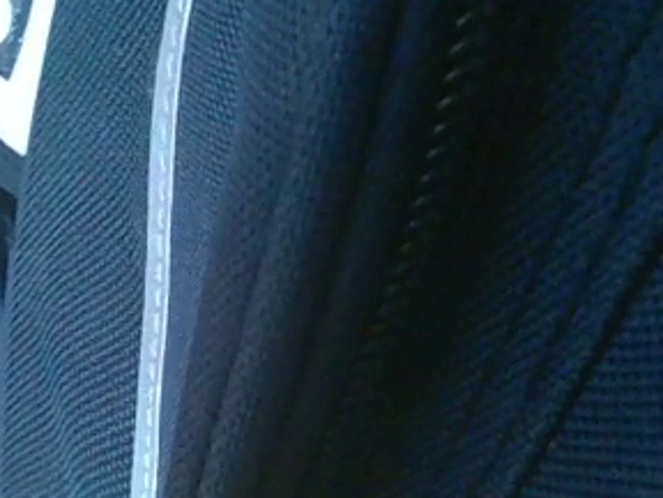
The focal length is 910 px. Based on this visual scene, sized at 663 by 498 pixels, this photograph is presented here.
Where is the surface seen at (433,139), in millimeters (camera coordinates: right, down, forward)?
(7, -8, 71)

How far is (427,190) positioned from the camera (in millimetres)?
72

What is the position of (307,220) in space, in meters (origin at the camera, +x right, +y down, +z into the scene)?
(-0.002, -0.002, 0.070)

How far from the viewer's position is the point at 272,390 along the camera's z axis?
7.2 centimetres

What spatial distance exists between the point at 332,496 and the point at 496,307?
0.072 feet

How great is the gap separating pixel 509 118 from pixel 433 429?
2.5 cm

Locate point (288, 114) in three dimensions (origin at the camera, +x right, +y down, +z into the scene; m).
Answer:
(-0.003, -0.010, 0.071)

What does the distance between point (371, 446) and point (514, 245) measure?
2.1cm

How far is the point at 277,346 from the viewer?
0.235ft

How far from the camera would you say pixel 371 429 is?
7.8 cm

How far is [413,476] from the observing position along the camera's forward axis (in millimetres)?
77

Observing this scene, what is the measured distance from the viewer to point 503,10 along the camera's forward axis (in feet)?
0.22

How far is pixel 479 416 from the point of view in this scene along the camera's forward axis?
7.4 cm

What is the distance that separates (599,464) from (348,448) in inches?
0.79

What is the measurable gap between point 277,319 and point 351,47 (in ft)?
0.07

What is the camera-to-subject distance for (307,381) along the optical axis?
0.07 meters

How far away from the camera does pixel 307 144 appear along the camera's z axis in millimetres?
70
